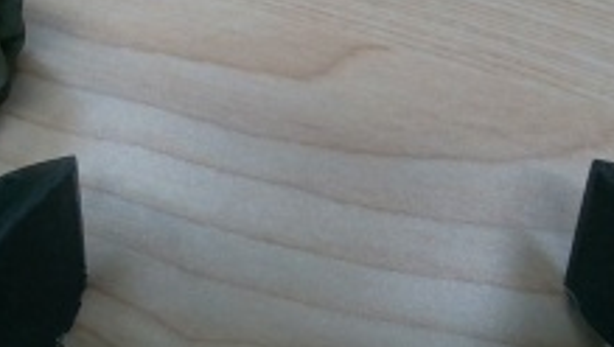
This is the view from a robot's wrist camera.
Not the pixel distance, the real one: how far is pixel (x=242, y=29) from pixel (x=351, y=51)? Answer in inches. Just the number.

1

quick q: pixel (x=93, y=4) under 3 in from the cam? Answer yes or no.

no

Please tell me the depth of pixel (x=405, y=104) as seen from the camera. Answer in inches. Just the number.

5

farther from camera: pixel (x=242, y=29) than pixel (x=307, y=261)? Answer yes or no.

yes

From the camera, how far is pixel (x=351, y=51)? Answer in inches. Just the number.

5

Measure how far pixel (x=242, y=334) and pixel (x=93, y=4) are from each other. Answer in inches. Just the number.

3

